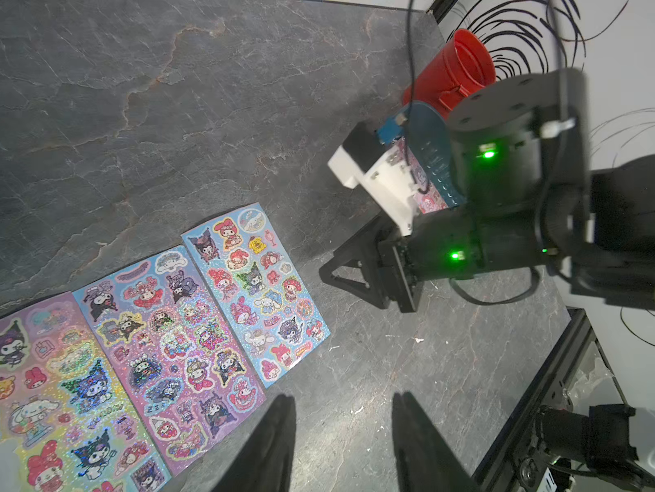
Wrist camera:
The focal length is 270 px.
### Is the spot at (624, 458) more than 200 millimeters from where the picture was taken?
yes

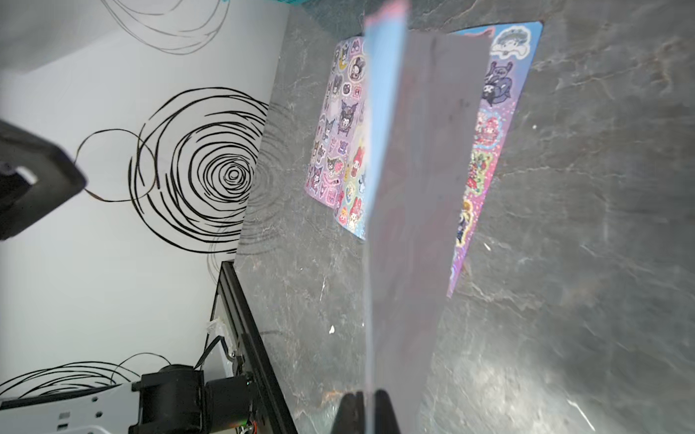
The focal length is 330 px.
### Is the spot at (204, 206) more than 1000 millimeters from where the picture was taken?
no

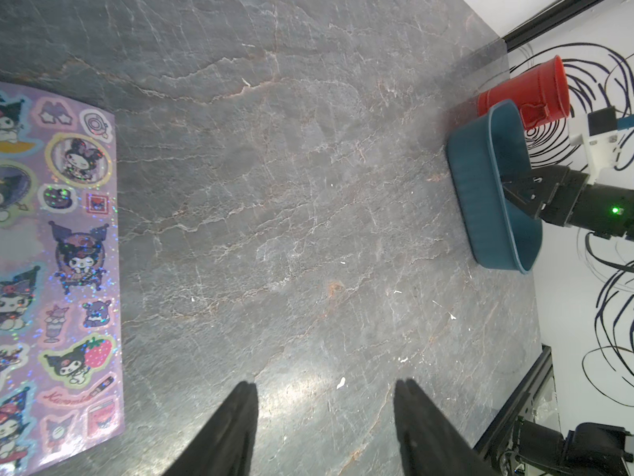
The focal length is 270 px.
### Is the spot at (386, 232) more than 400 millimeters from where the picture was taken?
no

